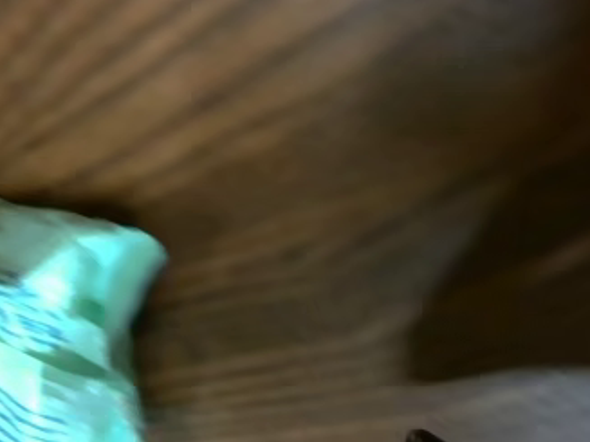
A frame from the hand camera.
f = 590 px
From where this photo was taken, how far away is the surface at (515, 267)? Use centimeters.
10 cm
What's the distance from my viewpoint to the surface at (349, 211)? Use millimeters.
101 mm
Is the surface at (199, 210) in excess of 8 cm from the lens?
yes
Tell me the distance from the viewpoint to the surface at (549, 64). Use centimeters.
8 cm
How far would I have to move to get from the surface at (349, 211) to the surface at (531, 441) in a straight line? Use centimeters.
5 cm
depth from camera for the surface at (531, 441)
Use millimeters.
110 mm
